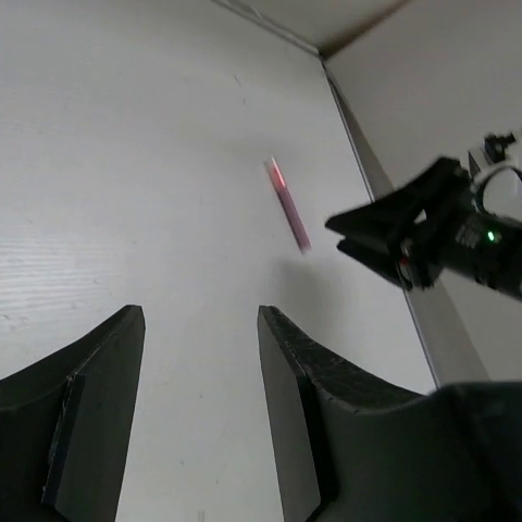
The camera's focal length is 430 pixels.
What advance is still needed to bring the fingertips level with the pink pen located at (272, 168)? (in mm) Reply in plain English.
Counting only the direction the gripper points, the pink pen is ahead of the jaw tips by 327 mm.
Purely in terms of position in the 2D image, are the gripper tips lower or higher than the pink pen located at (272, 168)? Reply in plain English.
In the 2D image, the gripper tips appear lower than the pink pen located at (272, 168).
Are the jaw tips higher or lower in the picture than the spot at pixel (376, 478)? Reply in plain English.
In the picture, the jaw tips appear higher than the spot at pixel (376, 478).
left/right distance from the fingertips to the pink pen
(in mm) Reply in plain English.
The lateral shift required before the jaws line up with the pink pen is 74 mm right.
